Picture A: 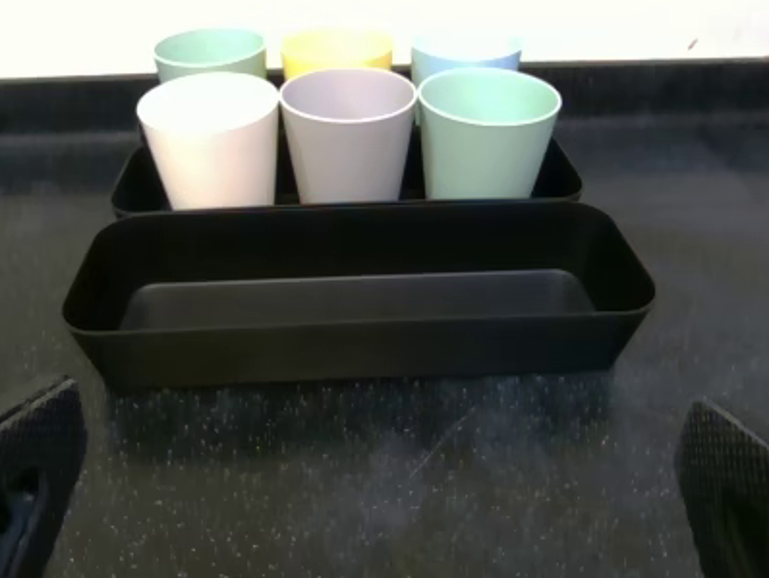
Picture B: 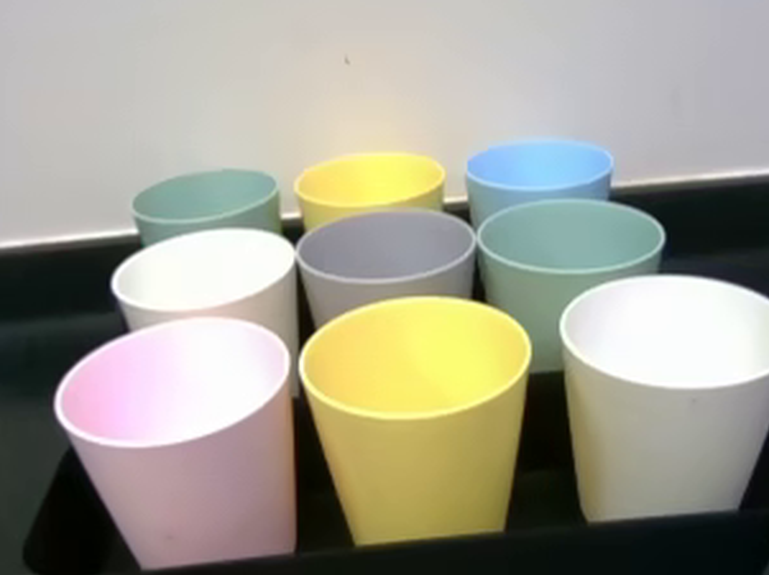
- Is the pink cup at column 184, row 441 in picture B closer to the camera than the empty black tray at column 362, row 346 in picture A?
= Yes.
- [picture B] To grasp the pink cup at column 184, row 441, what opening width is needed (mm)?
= 66
